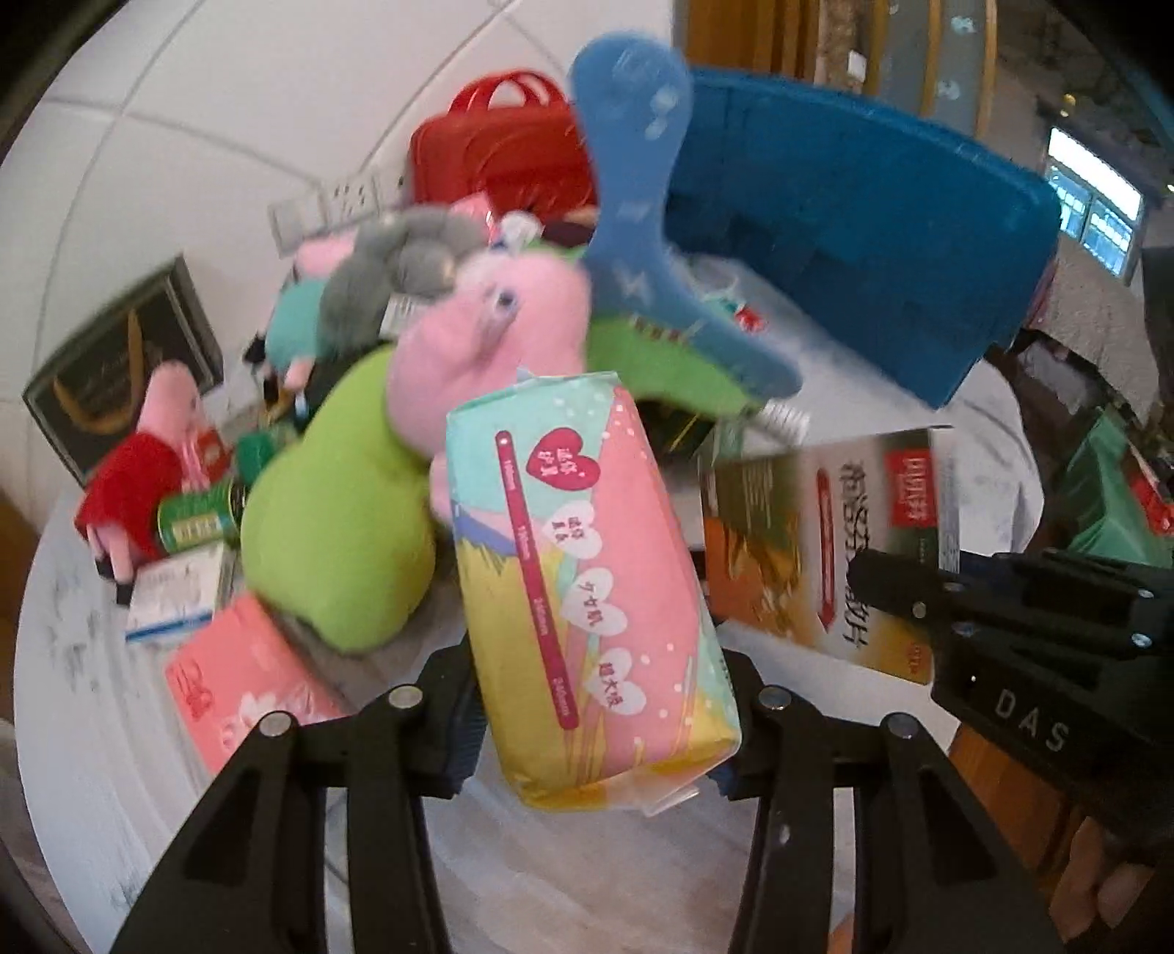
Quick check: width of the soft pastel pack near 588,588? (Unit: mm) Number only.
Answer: 44
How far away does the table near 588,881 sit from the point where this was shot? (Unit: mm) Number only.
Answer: 160
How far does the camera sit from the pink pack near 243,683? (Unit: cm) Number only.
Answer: 17.3
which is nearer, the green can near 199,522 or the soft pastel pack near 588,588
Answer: soft pastel pack
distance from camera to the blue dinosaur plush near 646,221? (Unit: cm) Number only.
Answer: 18.9
